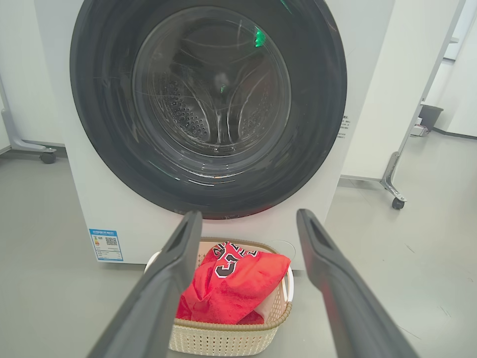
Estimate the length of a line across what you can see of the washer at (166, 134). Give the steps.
Physical span ≈ 59.3 cm
Opposite edges: (63, 134), (351, 134)
Apparent span = 351 − 63 = 288 px
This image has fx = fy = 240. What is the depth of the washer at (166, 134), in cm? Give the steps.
Depth = focal length × physical span ÷ apparent span = 240 × 59.3 ÷ 288 = 49.4 cm
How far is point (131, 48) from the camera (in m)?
0.415
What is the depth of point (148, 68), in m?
0.448
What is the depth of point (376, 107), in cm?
107.6
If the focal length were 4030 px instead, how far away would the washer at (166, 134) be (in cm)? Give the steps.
Depth = focal length × physical span ÷ apparent span = 4030 × 59.3 ÷ 288 = 829.8 cm
